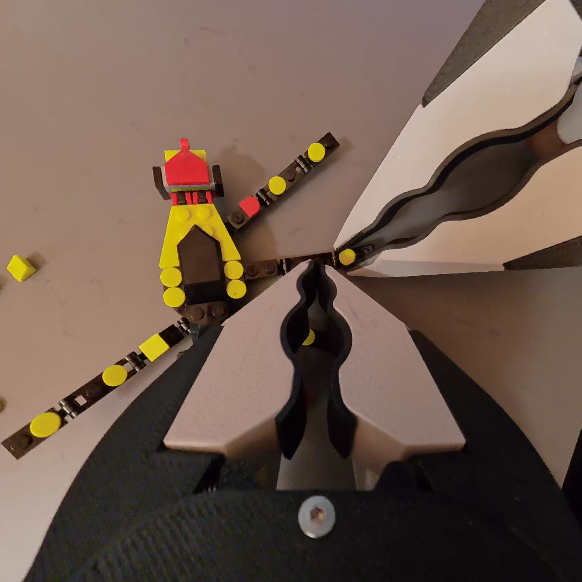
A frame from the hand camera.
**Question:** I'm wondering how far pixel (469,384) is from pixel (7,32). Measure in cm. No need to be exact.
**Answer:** 25

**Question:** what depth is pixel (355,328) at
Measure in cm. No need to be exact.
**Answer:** 9

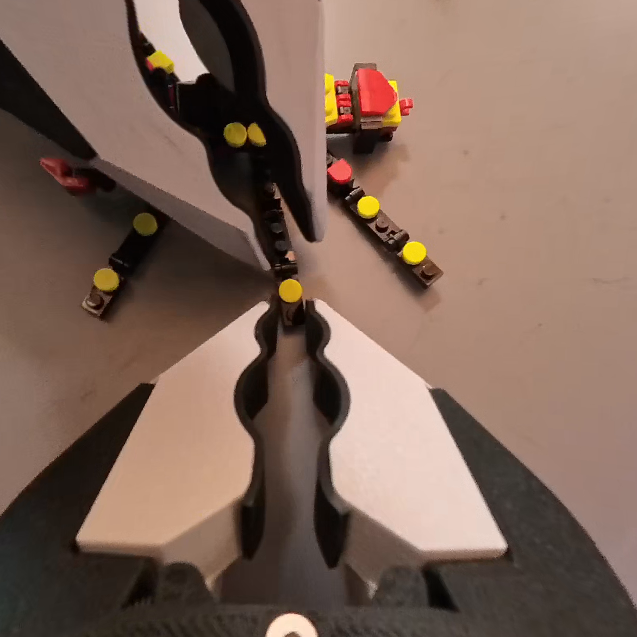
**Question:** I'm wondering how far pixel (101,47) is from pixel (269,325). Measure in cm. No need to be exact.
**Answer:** 7

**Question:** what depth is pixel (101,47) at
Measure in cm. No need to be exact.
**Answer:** 9

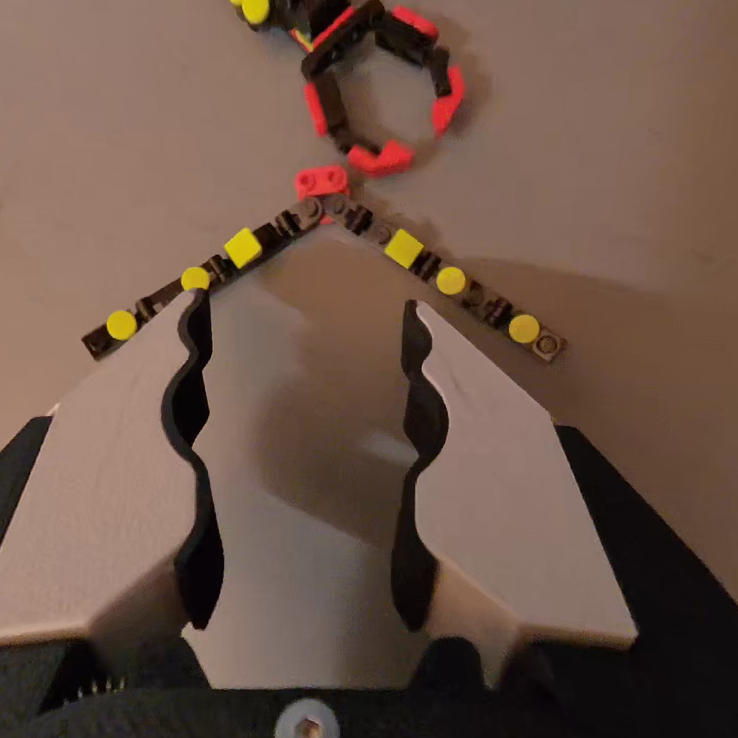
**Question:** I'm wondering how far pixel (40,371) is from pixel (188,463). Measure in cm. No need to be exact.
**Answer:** 11

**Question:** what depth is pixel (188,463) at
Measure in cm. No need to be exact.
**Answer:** 8

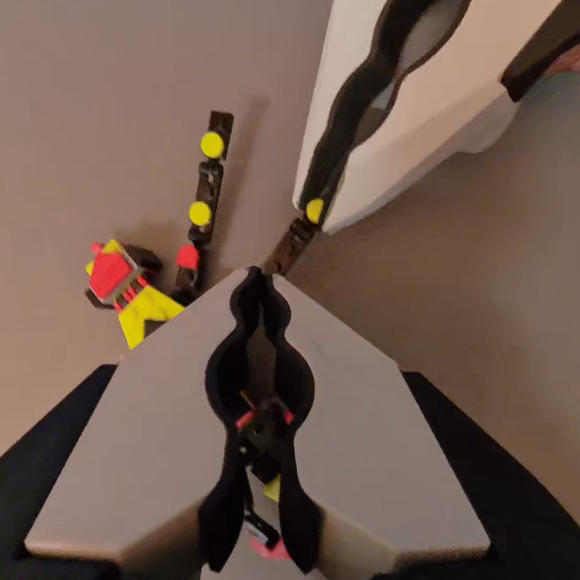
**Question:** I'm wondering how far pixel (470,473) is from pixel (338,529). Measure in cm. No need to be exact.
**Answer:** 2

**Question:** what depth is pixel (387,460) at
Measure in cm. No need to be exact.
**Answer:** 8

